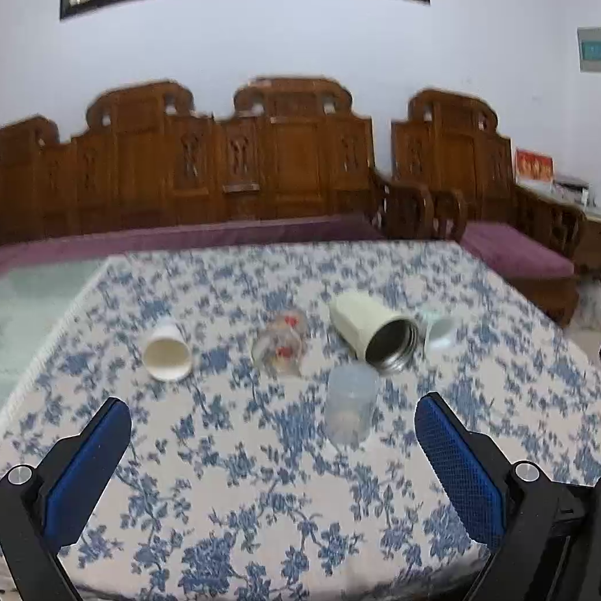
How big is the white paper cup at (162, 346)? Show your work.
Physical size ≈ 8.0 cm
Edge pixels: (154, 328), (177, 380)
Size in pixels = √((177 - 154)² + (380 - 328)²) = 57 px
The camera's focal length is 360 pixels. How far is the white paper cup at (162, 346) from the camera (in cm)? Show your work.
Depth = focal length · physical size / size in pixels = 360 · 8.0 / 57 = 50.5 cm
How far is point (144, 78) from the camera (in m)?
1.33
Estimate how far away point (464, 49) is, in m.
1.28
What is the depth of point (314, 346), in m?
0.55
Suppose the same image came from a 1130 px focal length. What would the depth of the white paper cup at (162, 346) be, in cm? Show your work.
Depth = focal length · physical size / size in pixels = 1130 · 8.0 / 57 = 158.6 cm
